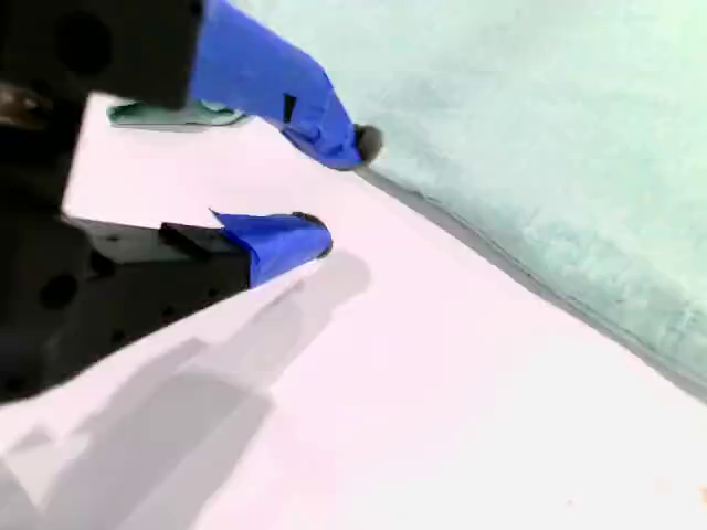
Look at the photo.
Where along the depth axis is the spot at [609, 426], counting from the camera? 4.2 inches.
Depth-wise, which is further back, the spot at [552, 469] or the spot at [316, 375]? The spot at [316, 375].
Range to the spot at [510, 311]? 5.2 inches.
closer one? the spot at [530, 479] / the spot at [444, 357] The spot at [530, 479].
